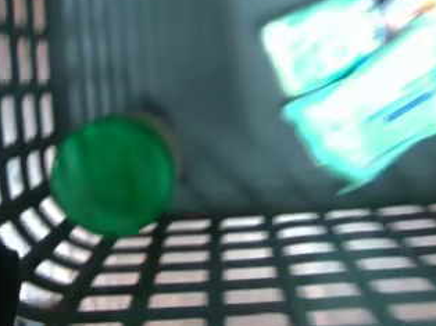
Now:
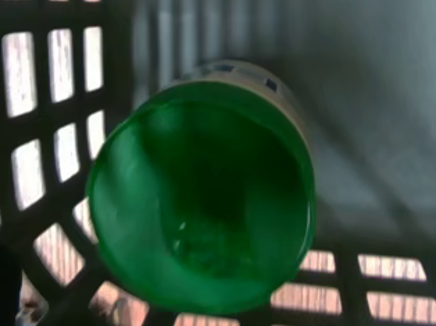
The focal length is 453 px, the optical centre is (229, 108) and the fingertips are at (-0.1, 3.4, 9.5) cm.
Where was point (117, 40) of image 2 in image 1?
[59, 103]
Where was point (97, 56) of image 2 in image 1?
[49, 112]
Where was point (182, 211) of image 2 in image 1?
[103, 182]
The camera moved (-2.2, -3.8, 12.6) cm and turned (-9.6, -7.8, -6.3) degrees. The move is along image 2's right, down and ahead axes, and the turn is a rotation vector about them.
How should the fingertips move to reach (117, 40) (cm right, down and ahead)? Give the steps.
In image 1: (59, 103)
Lens distortion: small
Corrected for the turn = (59, 103) rotated by (9.6, 7.8, 6.3) degrees = (129, 13)
Disparity in y = 13 - 40 = -27 px
Pixels from centre = 13 - 108 = -95 px
Depth = (focal length * move down - pixels from centre * move ahead) / disparity = (453 * (-3.8) - (-95) * 12.6) / (-27) = (-1721.4 - (-1197)) / (-27) = -524.4 / (-27) = 19.4 cm
Right of the camera = (x - centre x) * depth / focal length = (117 - 229) * 19.4 / 453 = -4.8 cm
Down from the camera = (y - centre y) * depth / focal length = (40 - 108) * 19.4 / 453 = -2.9 cm
Offset = (right, down, depth) - fingertips = (-4.8, -2.9, 19.4) - (-0.1, 3.4, 9.5) = (-4.7, -6.3, 9.9) cm
Between the fingers? no
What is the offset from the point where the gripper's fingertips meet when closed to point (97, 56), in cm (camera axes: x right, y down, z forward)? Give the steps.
In image 1: (49, 112)
Lens distortion: small
Corrected for the turn = (49, 112) rotated by (9.6, 7.8, 6.3) degrees = (120, 21)
Disparity in y = 21 - 56 = -35 px
Pixels from centre = 21 - 108 = -87 px
Depth = (focal length * move down - pixels from centre * move ahead) / disparity = (453 * (-3.8) - (-87) * 12.6) / (-35) = (-1721.4 - (-1096.2)) / (-35) = -625.2 / (-35) = 17.9 cm
Right of the camera = (x - centre x) * depth / focal length = (97 - 229) * 17.9 / 453 = -5.2 cm
Down from the camera = (y - centre y) * depth / focal length = (56 - 108) * 17.9 / 453 = -2.1 cm
Offset = (right, down, depth) - fingertips = (-5.2, -2.1, 17.9) - (-0.1, 3.4, 9.5) = (-5.1, -5.5, 8.4) cm
Between the fingers? no
